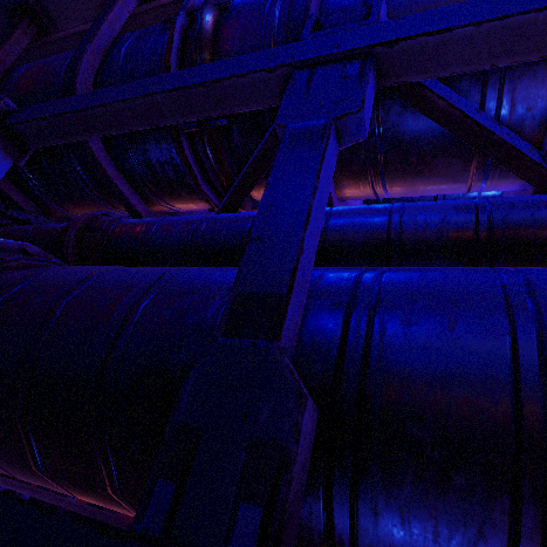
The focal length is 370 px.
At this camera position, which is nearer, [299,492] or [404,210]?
[299,492]

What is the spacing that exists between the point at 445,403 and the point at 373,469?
0.29 meters

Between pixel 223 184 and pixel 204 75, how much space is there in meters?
1.22

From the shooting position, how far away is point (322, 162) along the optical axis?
4.51 ft

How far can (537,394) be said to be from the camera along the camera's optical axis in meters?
0.99

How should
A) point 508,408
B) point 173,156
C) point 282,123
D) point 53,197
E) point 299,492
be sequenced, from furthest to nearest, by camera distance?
1. point 53,197
2. point 173,156
3. point 282,123
4. point 508,408
5. point 299,492

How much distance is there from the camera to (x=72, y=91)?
10.5 ft

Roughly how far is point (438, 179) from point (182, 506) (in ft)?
9.27

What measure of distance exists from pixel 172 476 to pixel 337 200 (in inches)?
107

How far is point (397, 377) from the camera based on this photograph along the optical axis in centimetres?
113

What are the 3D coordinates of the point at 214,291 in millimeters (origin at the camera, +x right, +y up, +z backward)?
(-258, -84, -1651)

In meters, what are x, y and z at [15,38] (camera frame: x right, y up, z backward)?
(-2.78, 2.51, -4.30)

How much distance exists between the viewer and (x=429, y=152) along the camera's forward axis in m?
2.71

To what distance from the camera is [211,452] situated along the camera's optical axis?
0.92 m

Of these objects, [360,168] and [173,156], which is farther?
[173,156]

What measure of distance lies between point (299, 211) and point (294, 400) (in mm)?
616

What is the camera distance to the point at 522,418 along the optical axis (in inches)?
38.0

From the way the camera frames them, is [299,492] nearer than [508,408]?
Yes

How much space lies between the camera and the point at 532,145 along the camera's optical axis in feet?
7.74

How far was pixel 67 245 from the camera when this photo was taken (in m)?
3.36

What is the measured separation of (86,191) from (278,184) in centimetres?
333

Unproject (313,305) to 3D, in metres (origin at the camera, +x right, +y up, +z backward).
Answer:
(0.15, -0.13, -1.41)

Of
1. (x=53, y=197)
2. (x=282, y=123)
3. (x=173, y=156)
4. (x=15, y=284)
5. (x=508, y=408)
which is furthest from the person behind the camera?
(x=53, y=197)
